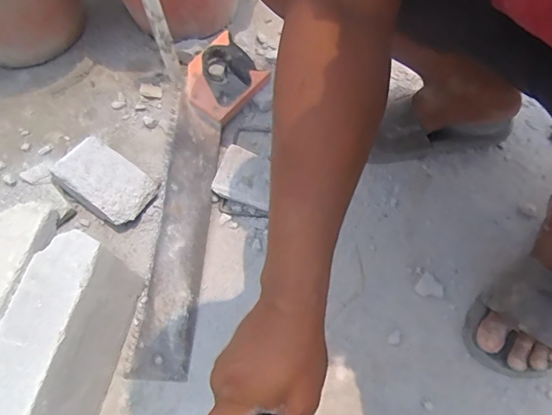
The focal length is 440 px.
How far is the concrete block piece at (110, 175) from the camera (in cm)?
59.0
